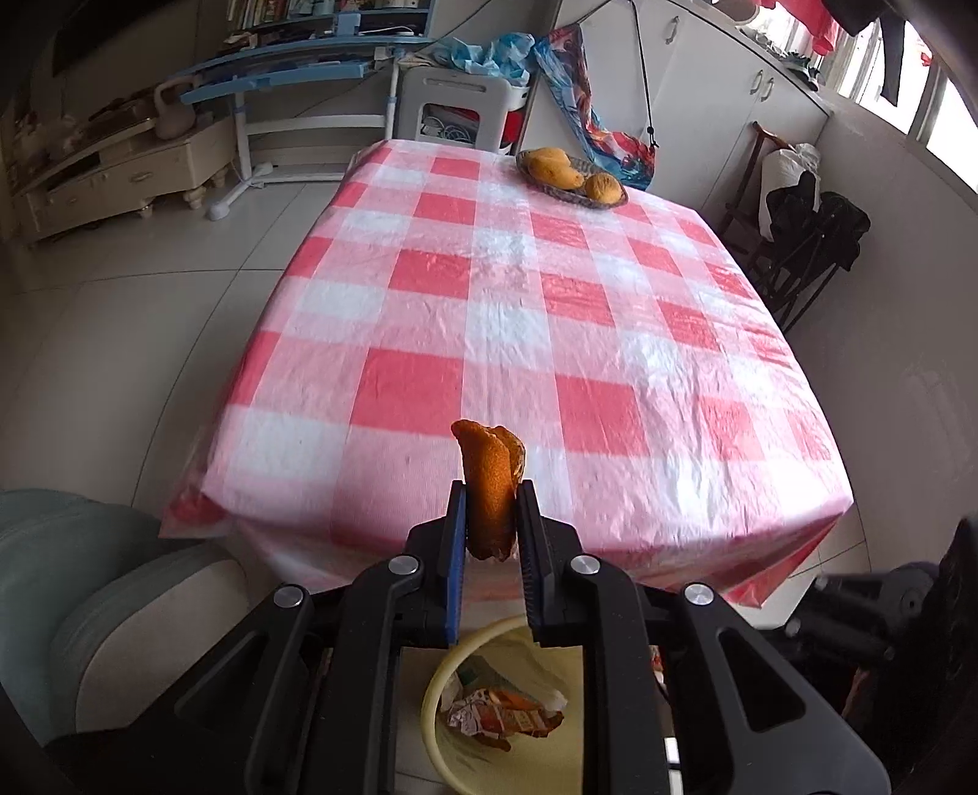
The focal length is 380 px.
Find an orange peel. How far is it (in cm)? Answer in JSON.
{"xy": [489, 490], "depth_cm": 11.7}
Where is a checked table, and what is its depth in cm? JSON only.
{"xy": [551, 318], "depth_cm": 26.5}
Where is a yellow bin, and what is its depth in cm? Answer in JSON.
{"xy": [437, 691], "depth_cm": 24.3}
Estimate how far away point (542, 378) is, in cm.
22.9
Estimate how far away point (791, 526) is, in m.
0.20
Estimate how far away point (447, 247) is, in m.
0.29
